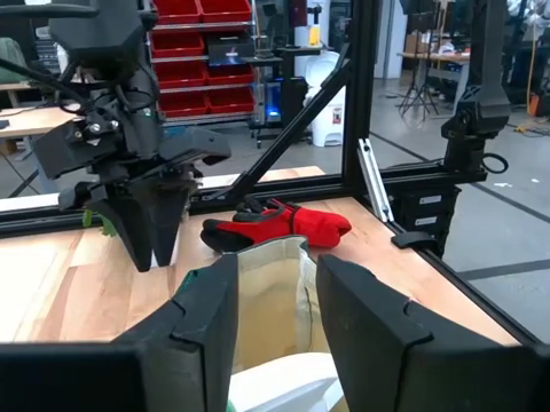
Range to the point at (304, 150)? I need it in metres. 3.526 m
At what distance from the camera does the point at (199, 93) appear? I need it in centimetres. 383.1 cm
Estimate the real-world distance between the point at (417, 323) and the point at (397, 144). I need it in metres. 3.661 m
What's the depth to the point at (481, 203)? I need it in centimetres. 262.7 cm
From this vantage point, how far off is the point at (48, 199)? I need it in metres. 0.676 m
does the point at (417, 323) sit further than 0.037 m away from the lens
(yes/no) Yes
